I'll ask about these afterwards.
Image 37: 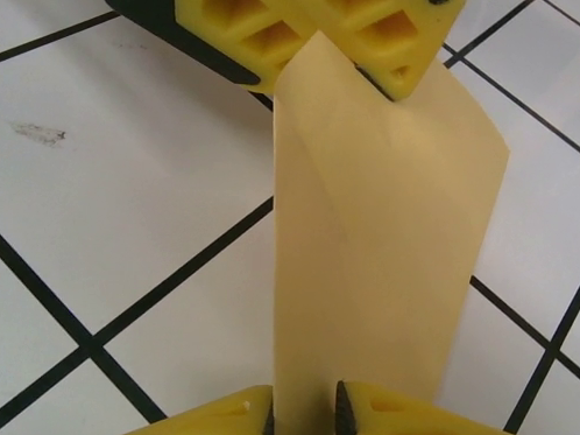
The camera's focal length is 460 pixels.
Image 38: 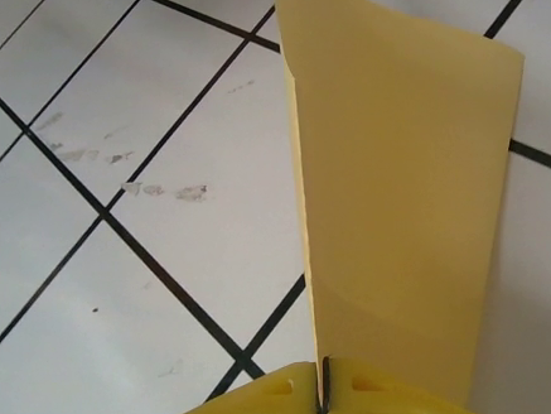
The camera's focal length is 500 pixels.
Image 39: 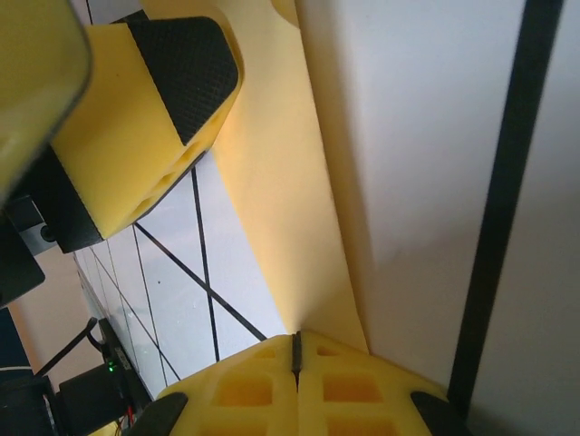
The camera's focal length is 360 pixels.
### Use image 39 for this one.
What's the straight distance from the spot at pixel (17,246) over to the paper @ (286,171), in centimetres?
7.6 centimetres

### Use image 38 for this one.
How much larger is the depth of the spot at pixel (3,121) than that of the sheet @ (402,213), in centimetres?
15.8 centimetres

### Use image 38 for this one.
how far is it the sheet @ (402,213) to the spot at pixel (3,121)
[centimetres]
25.6 centimetres

